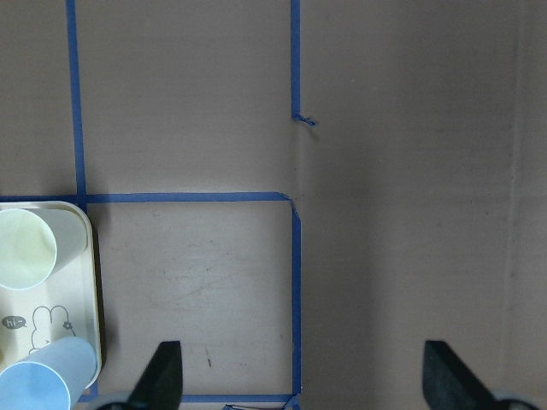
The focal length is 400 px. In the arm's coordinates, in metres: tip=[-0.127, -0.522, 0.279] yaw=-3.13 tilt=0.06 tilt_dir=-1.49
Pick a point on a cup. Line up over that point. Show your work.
Cup: at (40, 239)
Spot straight below the gripper: (289, 243)
Error right in the image ≈ -0.284 m
Error up in the image ≈ 0.009 m
Image right, in the arm's axes = (cos(yaw), sin(yaw)) = (cos(-3.13), sin(-3.13)) = (-1.000, -0.012)
Image up, in the arm's axes = (-sin(yaw), cos(yaw)) = (0.012, -1.000)
Move = error right · image right + error up · image up = -0.284 · (-1.000, -0.012) + 0.009 · (0.012, -1.000) = (0.284, -0.006) m
Target = tip + move = (-0.127, -0.522) + (0.284, -0.006) = (0.157, -0.528) m
Length of the move = √(0.284² + (-0.006)²) = 0.284 m
Lined up already (within 0.02 m)? 0.284 ≥ 0.02, so no
